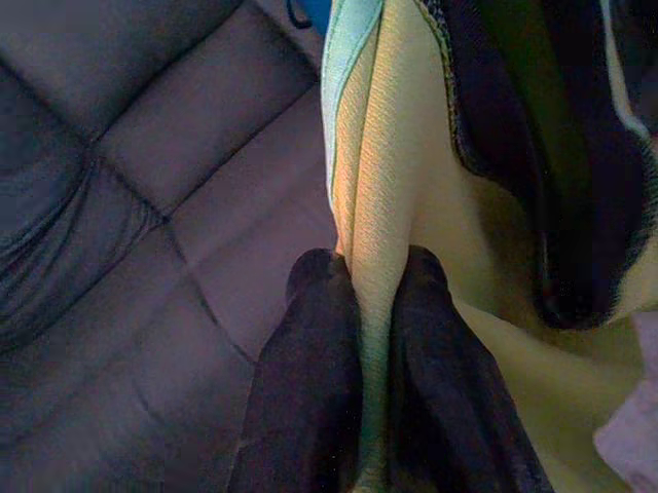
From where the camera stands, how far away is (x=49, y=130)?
88.6 centimetres

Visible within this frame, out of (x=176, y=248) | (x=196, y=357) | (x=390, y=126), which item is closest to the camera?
(x=390, y=126)

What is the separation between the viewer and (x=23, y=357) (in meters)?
0.849

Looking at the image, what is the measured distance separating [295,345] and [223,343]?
0.581 metres

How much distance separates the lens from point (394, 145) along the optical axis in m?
0.070

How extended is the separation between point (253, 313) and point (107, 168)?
0.594 metres

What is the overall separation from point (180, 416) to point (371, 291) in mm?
626

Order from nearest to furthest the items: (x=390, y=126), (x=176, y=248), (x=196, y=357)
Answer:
(x=390, y=126) < (x=196, y=357) < (x=176, y=248)

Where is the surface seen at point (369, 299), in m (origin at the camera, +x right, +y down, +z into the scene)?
(0.006, 0.009, 0.071)

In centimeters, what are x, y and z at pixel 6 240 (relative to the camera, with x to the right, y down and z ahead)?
(-67.0, -0.9, 84.3)

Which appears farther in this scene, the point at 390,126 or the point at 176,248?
the point at 176,248

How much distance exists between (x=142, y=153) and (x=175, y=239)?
24.1 centimetres

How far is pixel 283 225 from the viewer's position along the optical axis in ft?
2.192

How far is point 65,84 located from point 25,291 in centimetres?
44.4

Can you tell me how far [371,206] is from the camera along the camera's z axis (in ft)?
0.232

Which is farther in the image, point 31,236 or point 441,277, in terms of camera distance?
point 31,236

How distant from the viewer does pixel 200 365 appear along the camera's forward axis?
0.601m

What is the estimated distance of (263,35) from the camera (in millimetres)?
976

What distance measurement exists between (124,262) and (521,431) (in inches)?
37.73

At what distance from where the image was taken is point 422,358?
0.062 meters

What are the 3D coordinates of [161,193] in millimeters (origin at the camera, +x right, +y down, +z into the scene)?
(-394, -119, 948)

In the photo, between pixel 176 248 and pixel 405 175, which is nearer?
pixel 405 175

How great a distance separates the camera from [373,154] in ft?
0.229
